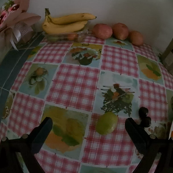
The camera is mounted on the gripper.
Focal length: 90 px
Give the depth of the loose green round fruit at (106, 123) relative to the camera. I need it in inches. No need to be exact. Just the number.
6

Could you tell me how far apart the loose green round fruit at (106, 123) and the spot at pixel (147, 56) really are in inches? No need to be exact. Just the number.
13

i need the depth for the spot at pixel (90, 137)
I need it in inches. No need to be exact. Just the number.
7

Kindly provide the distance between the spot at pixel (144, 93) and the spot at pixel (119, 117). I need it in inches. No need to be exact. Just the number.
4

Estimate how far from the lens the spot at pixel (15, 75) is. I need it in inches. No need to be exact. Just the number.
10

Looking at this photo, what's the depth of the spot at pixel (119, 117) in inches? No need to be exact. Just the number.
7

